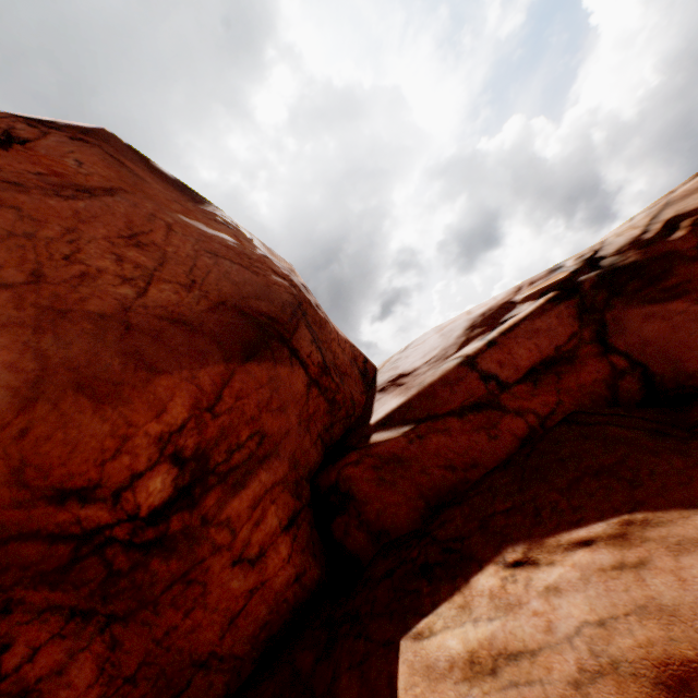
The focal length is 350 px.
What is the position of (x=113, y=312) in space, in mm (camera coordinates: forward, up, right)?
(5285, 553, -3559)

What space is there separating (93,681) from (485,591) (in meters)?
5.15

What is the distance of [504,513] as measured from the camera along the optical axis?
5.29 m

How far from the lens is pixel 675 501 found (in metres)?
4.31

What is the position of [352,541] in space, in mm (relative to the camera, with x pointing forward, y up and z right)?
(6480, -3574, 71)

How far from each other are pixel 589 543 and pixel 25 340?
7413mm

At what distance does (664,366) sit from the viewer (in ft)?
21.5

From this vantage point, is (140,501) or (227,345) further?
(227,345)

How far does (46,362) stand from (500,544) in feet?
21.2

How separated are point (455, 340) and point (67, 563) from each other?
872 centimetres

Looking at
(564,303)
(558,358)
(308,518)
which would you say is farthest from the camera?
(564,303)

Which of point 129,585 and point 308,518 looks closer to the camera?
point 129,585

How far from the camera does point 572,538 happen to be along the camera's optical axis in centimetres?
446

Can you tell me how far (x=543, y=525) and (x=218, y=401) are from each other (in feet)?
16.6

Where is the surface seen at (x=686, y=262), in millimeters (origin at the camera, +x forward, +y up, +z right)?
(6816, 1693, 6593)

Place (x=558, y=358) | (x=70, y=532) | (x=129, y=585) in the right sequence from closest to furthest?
1. (x=70, y=532)
2. (x=129, y=585)
3. (x=558, y=358)

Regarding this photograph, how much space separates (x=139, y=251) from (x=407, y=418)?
6.18 meters

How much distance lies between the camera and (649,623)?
3.38 metres

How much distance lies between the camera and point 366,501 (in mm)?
6410

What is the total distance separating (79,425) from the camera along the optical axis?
14.2 ft

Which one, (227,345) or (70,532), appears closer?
(70,532)

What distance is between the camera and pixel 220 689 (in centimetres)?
520

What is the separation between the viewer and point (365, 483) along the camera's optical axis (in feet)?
21.1
